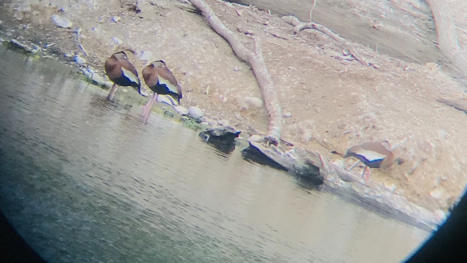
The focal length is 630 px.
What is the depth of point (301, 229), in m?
2.534
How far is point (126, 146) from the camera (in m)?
2.660
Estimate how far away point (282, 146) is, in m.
2.875
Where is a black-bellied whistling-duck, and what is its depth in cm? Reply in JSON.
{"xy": [160, 84], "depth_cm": 303.9}
